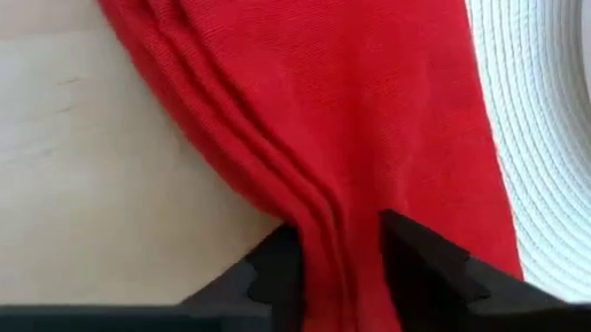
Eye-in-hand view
Operator: Which one's nearer, the spot at (474, 236) or the spot at (98, 325)? Tell me briefly.
Robot: Going with the spot at (98, 325).
Operator: Which one's nearer, the napkin near (342, 226) or the spot at (551, 116)? Tell me briefly.
Robot: Going with the napkin near (342, 226).
Operator: Give the 3D distance separating the napkin near (342, 226) and the spot at (219, 200). Roughly is fine. Tell me briefly.
Robot: About 4 centimeters.
